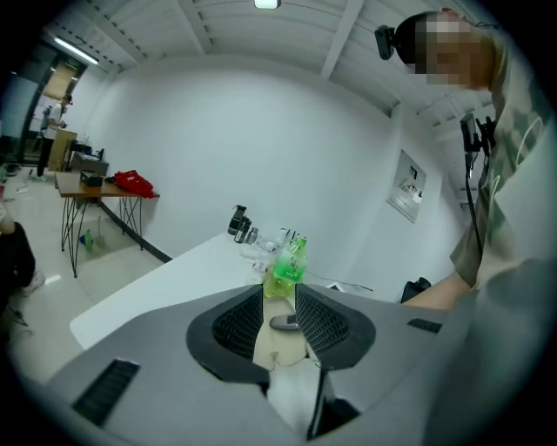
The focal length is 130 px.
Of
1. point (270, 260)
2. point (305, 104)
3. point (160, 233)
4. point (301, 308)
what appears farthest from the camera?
point (160, 233)

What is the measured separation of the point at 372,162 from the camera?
1.112 m

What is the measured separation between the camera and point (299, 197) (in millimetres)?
1178

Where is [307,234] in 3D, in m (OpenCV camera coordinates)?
(0.274, 0.120, 1.222)

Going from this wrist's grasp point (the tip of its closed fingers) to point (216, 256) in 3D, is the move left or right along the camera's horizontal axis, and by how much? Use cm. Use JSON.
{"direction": "left", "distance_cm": 34.6}

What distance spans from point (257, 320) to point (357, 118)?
175.0 centimetres

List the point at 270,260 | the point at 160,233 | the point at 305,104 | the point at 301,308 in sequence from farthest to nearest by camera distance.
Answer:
the point at 160,233 > the point at 305,104 > the point at 270,260 > the point at 301,308

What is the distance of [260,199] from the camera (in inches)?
46.74

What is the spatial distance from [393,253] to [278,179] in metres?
1.345

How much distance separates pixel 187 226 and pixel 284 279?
1.255 m

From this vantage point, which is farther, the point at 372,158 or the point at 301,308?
the point at 372,158

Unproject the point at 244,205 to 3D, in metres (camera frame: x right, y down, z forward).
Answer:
(-0.321, -0.159, 1.195)

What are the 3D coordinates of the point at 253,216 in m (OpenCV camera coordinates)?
(-0.232, -0.053, 1.209)

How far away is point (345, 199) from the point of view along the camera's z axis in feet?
3.842

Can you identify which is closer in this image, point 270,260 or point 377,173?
point 270,260

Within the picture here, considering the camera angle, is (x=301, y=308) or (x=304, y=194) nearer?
(x=301, y=308)

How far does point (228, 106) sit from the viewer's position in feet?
3.454

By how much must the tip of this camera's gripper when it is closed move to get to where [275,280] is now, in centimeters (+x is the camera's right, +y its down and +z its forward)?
(-2.0, 16.6, 36.3)

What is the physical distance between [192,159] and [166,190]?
0.458m

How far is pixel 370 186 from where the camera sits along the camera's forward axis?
1.145 meters

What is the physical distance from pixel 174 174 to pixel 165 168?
16.2 centimetres

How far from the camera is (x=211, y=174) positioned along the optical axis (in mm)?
1156

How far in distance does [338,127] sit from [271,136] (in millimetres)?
677

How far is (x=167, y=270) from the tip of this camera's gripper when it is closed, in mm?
535

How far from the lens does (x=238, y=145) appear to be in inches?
44.02

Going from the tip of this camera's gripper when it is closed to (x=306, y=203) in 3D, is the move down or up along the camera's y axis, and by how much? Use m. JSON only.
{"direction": "up", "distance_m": 0.226}

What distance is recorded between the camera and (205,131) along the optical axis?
1.092 meters
